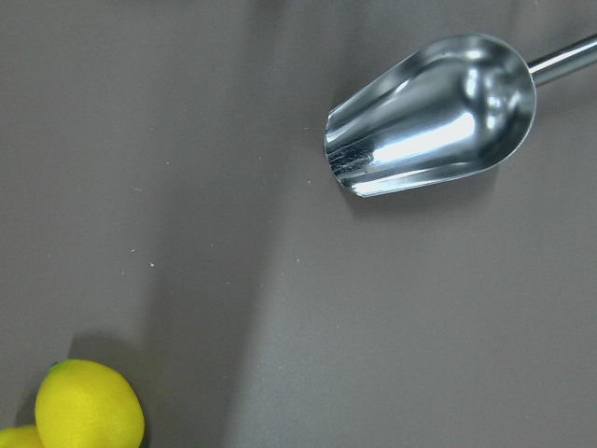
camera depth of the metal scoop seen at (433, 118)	0.308 m
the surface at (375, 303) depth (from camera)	0.339 m
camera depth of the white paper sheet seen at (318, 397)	no white paper sheet visible
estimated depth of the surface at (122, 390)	0.317 m
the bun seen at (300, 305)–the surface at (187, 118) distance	can't see any bun
